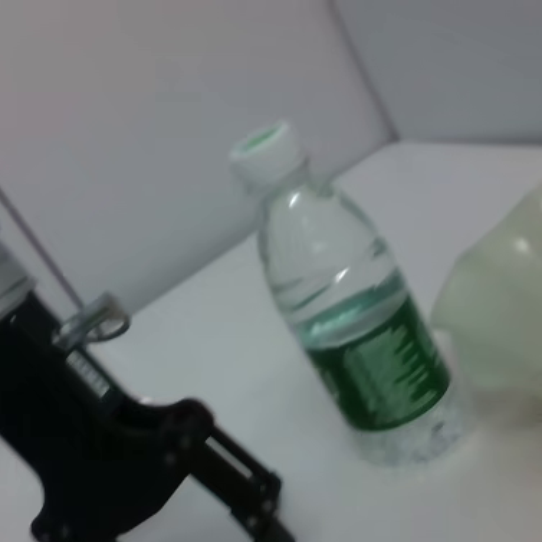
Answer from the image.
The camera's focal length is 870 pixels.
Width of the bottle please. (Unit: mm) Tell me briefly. Around 56 millimetres across.
